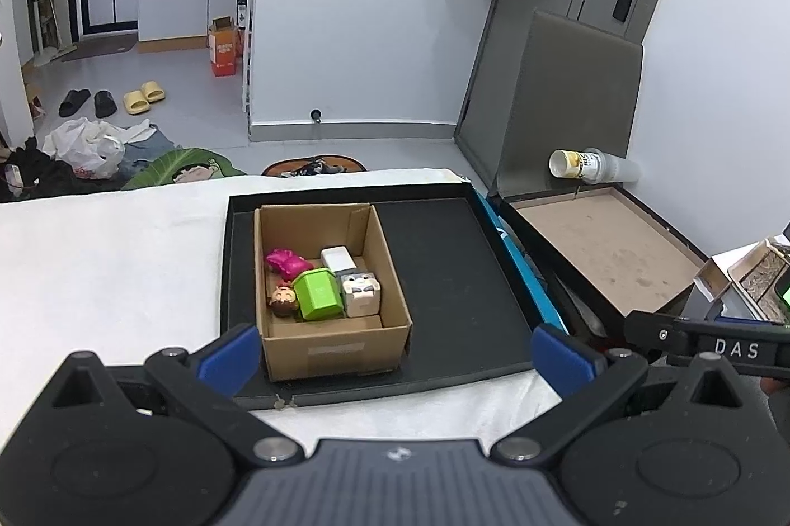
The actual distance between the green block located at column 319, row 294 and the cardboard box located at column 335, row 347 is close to 0.09 meters.
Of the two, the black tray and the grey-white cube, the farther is the black tray.
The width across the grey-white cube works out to 0.05 meters.
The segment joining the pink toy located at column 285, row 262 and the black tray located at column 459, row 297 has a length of 0.25 meters.
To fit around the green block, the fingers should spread 0.05 meters.
